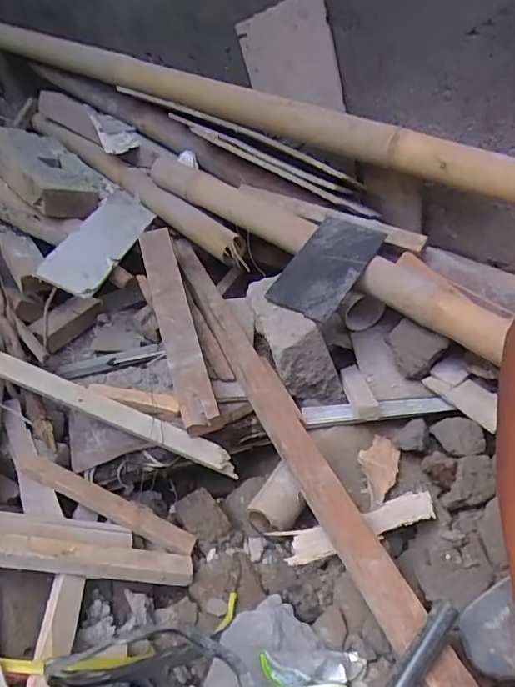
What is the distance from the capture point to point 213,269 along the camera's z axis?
1.12 m

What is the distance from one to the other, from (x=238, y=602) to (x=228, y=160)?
79.2cm

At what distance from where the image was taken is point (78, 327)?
40.77 inches

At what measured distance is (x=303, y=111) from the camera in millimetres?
905

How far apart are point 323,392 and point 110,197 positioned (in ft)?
2.15

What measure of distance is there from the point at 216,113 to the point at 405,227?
449mm

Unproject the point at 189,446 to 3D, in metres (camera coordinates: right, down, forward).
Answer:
(-0.096, 0.145, 0.738)

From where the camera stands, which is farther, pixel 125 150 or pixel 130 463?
pixel 125 150

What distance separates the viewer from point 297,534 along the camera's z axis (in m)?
0.65

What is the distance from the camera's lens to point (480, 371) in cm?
76.6

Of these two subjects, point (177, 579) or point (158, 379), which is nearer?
point (177, 579)

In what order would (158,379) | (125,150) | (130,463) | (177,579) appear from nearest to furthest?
1. (177,579)
2. (130,463)
3. (158,379)
4. (125,150)

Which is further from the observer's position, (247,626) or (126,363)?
(126,363)

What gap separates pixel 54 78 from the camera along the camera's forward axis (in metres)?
1.56

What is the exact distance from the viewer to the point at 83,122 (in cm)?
139.8

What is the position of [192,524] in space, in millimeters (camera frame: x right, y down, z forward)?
(-89, 249, 721)

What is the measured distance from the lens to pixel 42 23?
1486mm

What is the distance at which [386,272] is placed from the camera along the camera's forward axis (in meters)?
0.80

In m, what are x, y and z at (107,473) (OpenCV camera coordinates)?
(-0.215, 0.186, 0.750)

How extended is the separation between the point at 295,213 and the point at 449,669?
717 millimetres

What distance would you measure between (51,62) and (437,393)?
5.231 ft

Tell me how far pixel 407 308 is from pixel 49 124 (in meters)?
1.26

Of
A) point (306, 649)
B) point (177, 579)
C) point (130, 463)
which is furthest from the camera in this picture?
point (130, 463)
